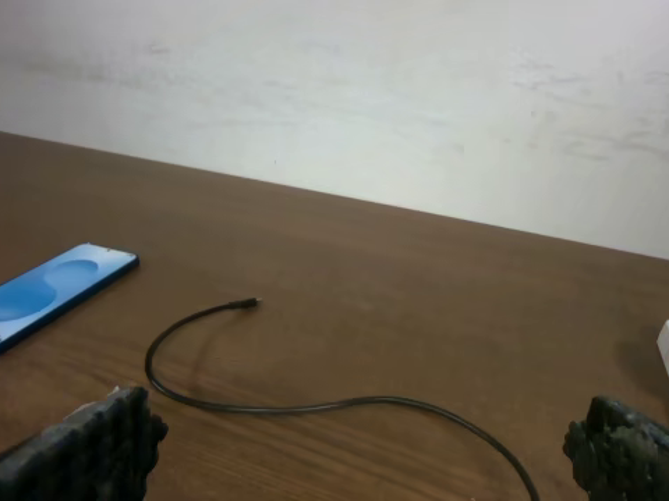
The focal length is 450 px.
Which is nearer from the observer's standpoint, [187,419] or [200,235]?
[187,419]

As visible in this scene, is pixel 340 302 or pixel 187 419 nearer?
pixel 187 419

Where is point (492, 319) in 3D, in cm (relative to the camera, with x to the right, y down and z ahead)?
(15.0, 6.5, 41.7)

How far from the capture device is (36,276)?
44.7 cm

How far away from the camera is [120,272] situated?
0.463 meters

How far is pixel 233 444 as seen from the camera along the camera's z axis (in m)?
0.293

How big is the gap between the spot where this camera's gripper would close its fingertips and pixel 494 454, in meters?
0.238

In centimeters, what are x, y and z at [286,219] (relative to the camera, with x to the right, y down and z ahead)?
(-6.1, -4.1, 59.3)

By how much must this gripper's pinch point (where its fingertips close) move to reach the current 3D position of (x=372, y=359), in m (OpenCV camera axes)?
(0.024, 0.054, 0.270)

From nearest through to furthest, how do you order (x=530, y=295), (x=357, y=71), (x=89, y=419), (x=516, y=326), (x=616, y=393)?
(x=89, y=419) → (x=616, y=393) → (x=516, y=326) → (x=530, y=295) → (x=357, y=71)

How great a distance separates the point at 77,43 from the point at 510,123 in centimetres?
66.4

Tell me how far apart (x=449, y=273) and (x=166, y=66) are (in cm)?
51.8

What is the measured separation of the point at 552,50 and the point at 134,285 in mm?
511

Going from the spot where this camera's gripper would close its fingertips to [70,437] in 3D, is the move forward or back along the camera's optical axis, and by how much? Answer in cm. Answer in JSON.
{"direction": "back", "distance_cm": 2.0}

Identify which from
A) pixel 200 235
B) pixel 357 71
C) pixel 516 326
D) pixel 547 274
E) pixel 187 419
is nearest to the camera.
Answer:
pixel 187 419

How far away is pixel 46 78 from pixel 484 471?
2.857ft

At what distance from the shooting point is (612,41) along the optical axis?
465 millimetres

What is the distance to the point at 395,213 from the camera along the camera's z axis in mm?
622

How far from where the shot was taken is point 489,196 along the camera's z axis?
590 mm

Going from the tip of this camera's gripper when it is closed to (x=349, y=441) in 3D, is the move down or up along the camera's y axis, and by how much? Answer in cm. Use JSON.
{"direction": "down", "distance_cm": 9.1}

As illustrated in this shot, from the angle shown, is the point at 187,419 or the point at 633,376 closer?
the point at 187,419

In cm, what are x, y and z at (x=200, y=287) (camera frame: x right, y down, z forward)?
(-12.9, 3.6, 45.0)

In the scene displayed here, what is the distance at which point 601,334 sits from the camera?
15.73 inches

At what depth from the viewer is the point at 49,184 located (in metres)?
0.663

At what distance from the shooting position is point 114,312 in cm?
41.0

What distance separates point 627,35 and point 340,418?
488 mm

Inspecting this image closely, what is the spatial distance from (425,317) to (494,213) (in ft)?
0.825
